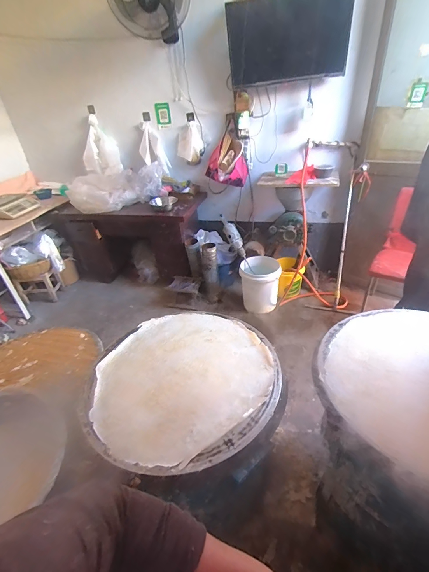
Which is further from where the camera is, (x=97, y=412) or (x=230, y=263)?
(x=230, y=263)

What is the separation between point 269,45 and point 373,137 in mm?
934

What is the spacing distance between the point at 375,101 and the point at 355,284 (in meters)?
1.341

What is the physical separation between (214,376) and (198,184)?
7.036ft

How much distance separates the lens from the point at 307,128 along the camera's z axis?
2236 mm

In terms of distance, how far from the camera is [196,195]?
9.066ft

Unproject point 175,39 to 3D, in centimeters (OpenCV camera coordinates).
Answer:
(-27.3, -171.7, 213.5)

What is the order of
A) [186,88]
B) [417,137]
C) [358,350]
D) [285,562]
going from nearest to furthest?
[358,350], [285,562], [417,137], [186,88]

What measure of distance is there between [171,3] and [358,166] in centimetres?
165.6

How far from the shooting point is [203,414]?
0.799m

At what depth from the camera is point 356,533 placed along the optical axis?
1055 millimetres

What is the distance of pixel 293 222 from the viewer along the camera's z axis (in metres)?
2.262

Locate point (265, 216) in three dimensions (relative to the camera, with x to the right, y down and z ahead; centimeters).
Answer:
(46.7, -62.9, 270.6)

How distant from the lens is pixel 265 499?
3.615 ft

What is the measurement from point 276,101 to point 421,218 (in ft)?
4.526

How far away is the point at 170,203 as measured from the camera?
2.344 meters

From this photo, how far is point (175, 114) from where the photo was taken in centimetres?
247.0

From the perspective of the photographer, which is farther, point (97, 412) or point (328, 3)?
point (328, 3)

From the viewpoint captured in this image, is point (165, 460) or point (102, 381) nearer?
point (165, 460)

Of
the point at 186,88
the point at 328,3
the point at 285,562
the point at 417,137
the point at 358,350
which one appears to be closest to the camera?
the point at 358,350

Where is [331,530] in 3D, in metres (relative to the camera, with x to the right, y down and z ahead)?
(0.461, 0.963, 1.088)

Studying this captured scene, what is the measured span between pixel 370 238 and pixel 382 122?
31.71 inches

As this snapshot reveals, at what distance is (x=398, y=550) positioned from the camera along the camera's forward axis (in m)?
0.987
